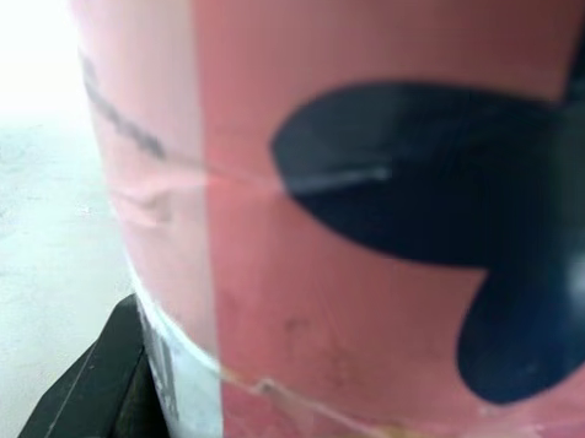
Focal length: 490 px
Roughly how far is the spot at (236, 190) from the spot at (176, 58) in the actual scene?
1.5 cm
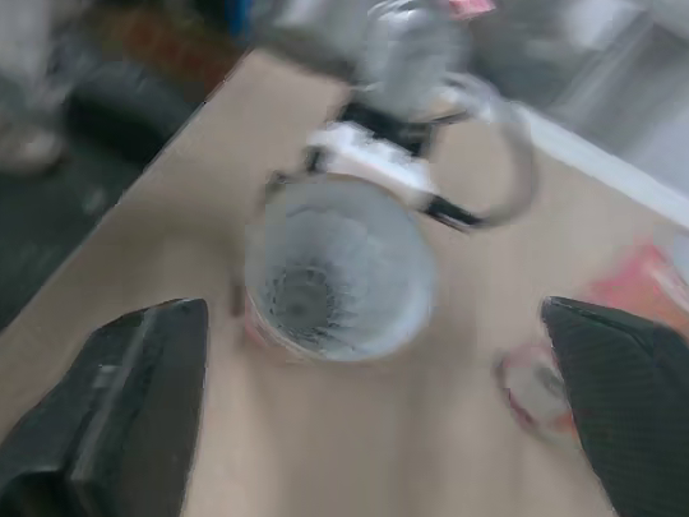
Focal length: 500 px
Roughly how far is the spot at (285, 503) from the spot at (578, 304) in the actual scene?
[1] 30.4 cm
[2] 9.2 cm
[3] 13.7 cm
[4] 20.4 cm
4
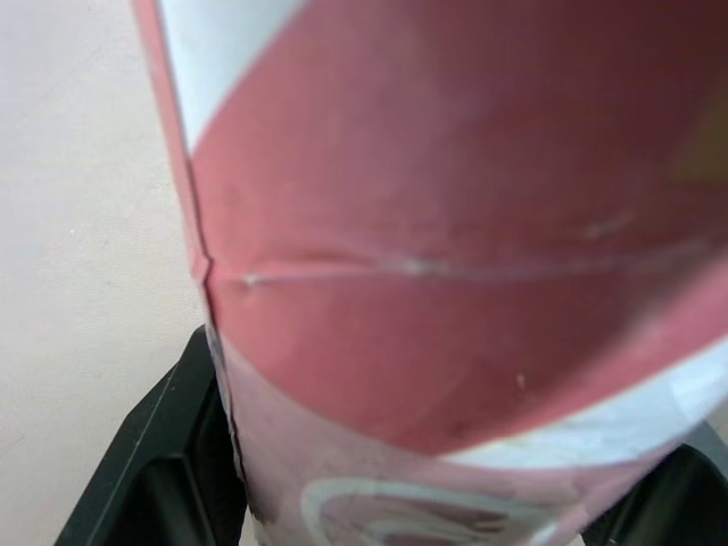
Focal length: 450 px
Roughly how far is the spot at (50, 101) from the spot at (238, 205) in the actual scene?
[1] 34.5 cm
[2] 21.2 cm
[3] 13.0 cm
3
